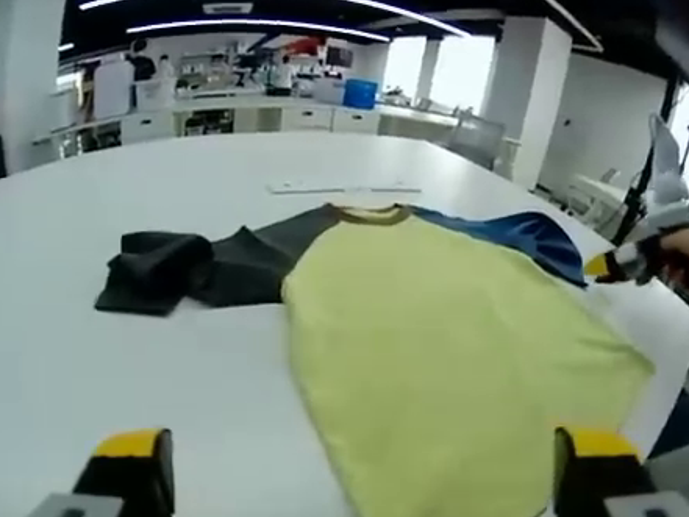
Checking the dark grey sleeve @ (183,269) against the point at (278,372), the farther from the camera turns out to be the dark grey sleeve @ (183,269).
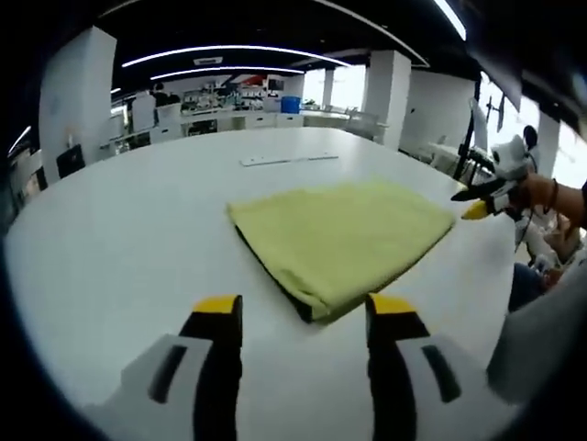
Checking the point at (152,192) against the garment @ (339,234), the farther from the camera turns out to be the point at (152,192).
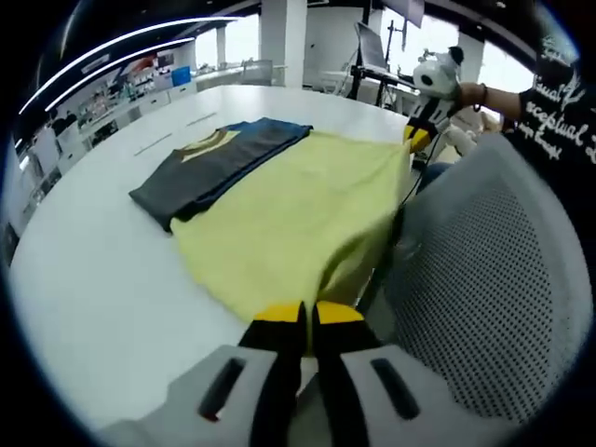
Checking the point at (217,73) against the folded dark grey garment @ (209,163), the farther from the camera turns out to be the point at (217,73).
